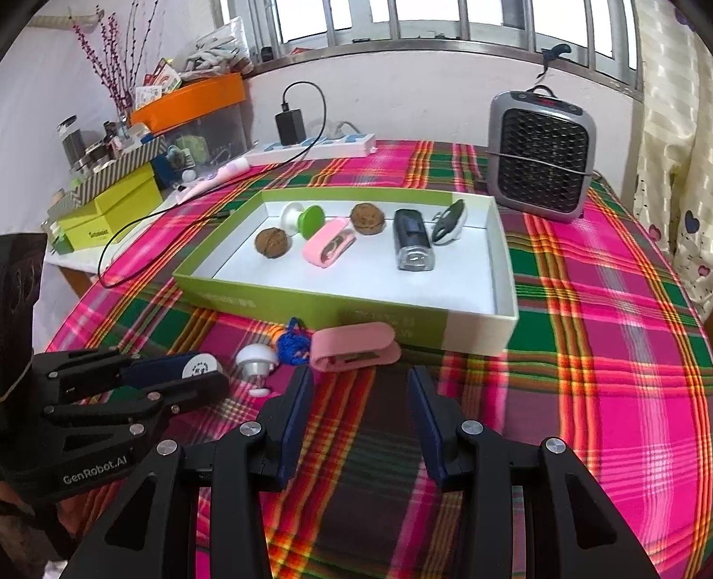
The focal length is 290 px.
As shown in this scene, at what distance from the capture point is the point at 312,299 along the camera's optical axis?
6.35 inches

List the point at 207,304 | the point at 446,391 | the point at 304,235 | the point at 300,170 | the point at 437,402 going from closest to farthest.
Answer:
1. the point at 437,402
2. the point at 446,391
3. the point at 207,304
4. the point at 304,235
5. the point at 300,170

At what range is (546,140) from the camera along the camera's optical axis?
0.662ft

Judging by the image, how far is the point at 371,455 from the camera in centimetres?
12.4

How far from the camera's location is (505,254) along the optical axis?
16.8cm

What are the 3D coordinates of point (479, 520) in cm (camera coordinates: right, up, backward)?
(2.6, -4.9, -4.2)

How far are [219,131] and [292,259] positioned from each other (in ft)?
1.66

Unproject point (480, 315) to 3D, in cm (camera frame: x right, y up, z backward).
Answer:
(6.2, -1.3, -13.4)

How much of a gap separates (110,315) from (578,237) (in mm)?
508

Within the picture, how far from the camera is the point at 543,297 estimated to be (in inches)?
7.11

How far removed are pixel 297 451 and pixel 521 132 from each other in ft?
0.98

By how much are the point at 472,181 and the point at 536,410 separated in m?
0.30

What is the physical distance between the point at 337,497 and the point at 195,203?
456 mm

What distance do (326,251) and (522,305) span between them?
156 millimetres

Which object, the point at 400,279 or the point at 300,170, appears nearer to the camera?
the point at 400,279

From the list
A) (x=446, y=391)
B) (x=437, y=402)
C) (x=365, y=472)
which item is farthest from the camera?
(x=446, y=391)

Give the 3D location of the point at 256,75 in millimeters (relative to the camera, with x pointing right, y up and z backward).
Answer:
(-240, 519, -522)

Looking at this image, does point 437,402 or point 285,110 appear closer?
point 437,402

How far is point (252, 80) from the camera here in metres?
0.53

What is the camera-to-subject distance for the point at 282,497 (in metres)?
0.11

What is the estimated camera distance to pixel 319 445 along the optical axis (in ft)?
0.43

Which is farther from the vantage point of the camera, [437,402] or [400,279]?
[400,279]

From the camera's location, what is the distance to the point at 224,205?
0.37 meters
